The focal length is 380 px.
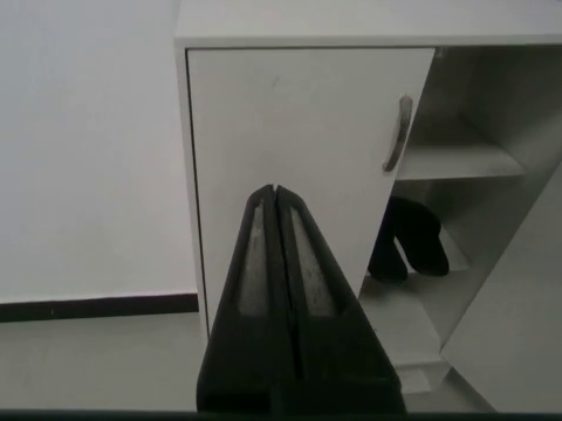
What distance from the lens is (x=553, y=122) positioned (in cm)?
60.4

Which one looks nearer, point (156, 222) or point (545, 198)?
point (545, 198)

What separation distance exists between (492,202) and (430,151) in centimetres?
17.4

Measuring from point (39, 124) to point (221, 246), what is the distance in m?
0.453

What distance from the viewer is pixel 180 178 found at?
797mm

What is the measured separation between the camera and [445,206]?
87.4 centimetres

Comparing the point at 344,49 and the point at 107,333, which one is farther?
the point at 107,333

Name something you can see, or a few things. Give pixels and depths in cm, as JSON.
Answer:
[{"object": "closed door", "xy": [292, 140], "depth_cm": 44.4}]

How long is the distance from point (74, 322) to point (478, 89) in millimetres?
1114

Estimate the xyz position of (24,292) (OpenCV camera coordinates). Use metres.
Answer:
(-0.673, 0.216, 0.927)

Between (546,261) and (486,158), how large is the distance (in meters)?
0.186

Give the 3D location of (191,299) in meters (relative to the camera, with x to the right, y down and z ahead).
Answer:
(-0.248, 0.246, 1.025)

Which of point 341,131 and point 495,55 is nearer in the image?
point 341,131

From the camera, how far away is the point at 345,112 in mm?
439

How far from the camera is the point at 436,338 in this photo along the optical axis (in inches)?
36.19

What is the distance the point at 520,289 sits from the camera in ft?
2.232

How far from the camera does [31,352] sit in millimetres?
927

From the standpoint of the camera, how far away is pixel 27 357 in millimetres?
919
